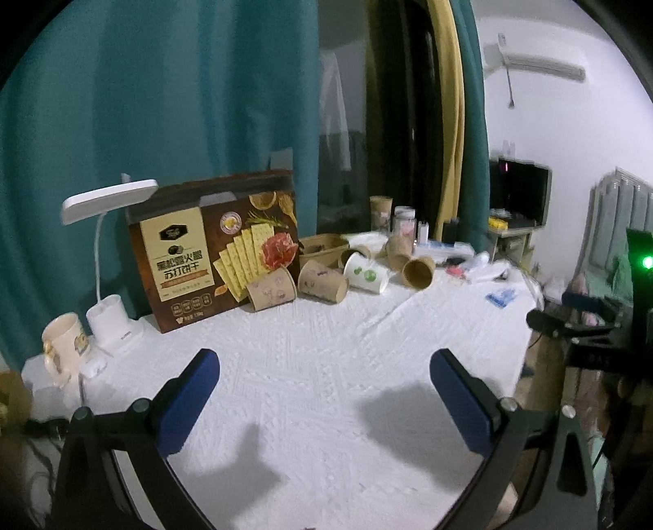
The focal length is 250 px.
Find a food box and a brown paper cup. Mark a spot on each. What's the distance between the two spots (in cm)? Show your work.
Food box: pixel (203, 238), depth ≈ 40.5 cm
Brown paper cup: pixel (323, 282), depth ≈ 48.6 cm
Gap in the image plane ≈ 22.7 cm
Depth gap = 48.6 - 40.5 = 8.1 cm
Distance = √(gap in the image plane² + depth gap²) = √(22.7² + 8.1²) = 24.1 cm
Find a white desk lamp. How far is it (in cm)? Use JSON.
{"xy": [114, 330], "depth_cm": 35.0}
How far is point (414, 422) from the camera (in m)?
0.253
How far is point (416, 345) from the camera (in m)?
0.379
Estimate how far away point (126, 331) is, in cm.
37.7
